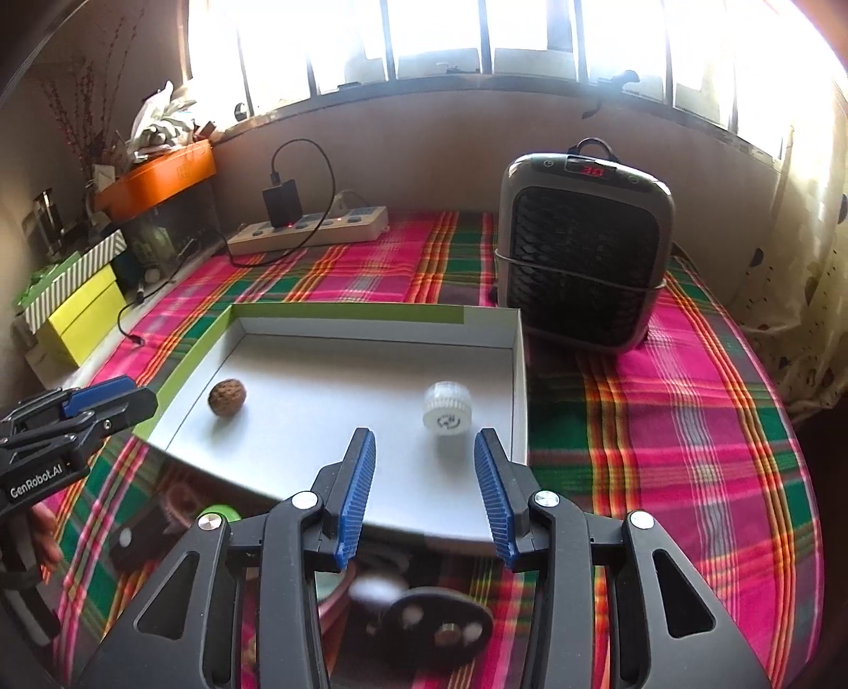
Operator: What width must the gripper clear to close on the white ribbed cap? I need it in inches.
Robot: 1.0 inches
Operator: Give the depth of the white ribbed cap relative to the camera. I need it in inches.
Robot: 6.6 inches
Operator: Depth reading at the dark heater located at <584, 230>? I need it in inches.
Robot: 6.5 inches
